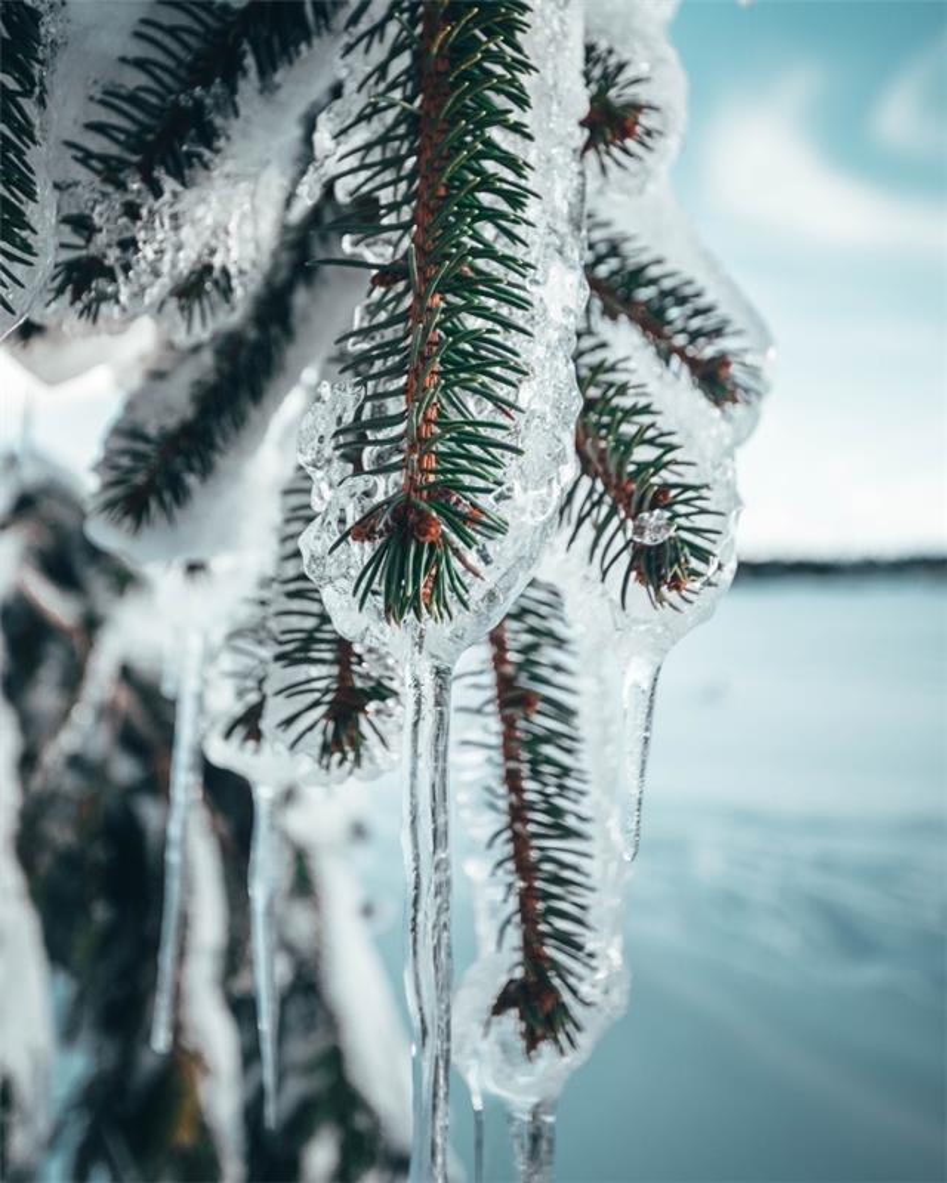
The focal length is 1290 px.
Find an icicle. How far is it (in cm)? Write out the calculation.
Pixel: (178, 833)
Edge pixels: (160, 1052), (196, 629)
Size in pixels = sqrt((196 - 160)^2 + (1052 - 629)^2) = 425 px
Real size: about 8.3 cm
Depth = focal length * real size / size in pixels = 1290 * 8.3 / 425 = 25.2 cm
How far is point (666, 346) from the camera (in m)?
0.170
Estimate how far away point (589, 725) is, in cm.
17.5
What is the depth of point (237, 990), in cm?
33.3
